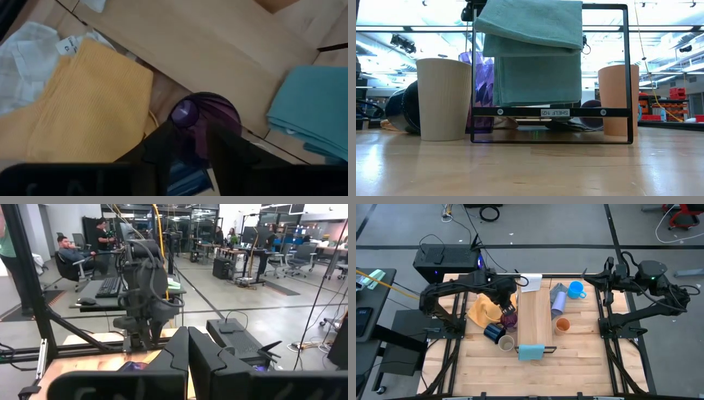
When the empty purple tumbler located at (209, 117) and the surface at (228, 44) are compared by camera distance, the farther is the surface at (228, 44).
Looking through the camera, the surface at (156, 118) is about 35 centimeters away.
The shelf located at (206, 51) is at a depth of 31 centimeters.
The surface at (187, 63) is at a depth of 31 centimeters.
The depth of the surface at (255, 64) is 32 centimeters.
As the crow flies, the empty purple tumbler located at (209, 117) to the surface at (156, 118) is 17 centimeters.
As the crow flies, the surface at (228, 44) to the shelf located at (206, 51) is 4 centimeters.
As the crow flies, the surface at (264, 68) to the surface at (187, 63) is 14 centimeters.
